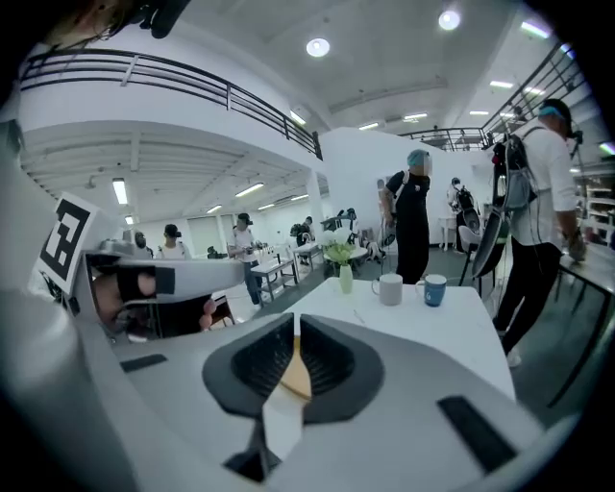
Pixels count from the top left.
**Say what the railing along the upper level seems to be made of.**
The railing seems to be made of metal.

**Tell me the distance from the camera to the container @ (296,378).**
about 0.8 ft

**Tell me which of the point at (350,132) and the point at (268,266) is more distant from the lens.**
the point at (350,132)

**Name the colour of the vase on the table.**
The vase is light green.

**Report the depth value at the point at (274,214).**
about 18.4 ft

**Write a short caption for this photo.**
Gripper view of a busy workspace

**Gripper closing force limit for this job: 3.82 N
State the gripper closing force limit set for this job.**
The gripper closing force limit is 3.82 N.

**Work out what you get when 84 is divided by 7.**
12

